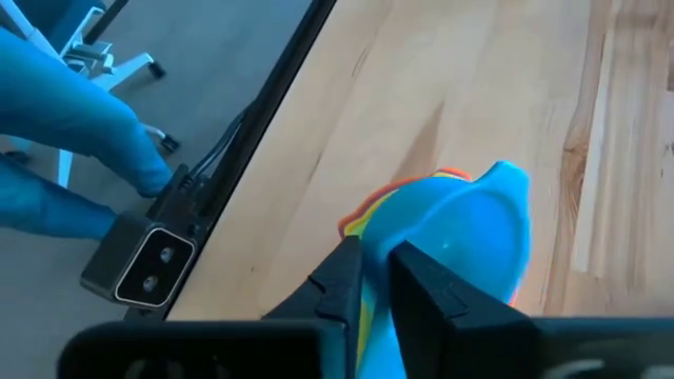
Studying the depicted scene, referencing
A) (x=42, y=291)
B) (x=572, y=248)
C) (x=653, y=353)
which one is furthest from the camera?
(x=42, y=291)

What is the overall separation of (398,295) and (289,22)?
158.7cm

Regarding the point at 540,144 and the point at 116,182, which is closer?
the point at 540,144

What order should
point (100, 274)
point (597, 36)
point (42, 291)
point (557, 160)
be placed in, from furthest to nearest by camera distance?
point (42, 291) > point (597, 36) > point (557, 160) > point (100, 274)

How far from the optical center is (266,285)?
0.733 feet

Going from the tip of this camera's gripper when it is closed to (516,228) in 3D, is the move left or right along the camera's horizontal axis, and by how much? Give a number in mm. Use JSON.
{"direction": "right", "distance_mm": 53}

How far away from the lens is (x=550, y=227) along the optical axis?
0.717ft

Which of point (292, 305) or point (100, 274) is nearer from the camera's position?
point (292, 305)

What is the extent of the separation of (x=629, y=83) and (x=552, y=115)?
2.56 inches

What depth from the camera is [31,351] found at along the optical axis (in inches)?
41.38

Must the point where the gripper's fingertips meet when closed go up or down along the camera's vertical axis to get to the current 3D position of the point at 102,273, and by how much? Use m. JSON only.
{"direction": "down", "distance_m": 0.026}

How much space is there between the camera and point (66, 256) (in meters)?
1.16

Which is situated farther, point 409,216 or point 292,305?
point 409,216

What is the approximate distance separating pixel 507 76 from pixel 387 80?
94 mm

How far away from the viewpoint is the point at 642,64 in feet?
0.85

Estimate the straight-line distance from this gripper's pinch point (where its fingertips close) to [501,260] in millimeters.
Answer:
54

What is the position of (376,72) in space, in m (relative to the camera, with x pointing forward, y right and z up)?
(0.282, 0.027, 0.098)

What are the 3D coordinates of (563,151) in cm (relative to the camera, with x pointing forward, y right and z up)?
(23.8, 15.5, 2.8)

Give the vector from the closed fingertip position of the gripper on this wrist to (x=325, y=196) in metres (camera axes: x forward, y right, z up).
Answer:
(0.135, -0.023, 0.014)

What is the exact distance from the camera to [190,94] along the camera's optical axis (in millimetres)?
1365

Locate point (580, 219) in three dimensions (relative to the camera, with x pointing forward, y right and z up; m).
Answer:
(0.218, 0.153, -0.019)

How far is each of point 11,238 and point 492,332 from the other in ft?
5.55

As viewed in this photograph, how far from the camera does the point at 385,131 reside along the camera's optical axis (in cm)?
25.9

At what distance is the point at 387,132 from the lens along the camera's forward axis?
25.9cm

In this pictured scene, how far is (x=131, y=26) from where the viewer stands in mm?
1570

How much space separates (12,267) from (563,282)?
5.310 ft

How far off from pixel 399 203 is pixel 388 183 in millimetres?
135
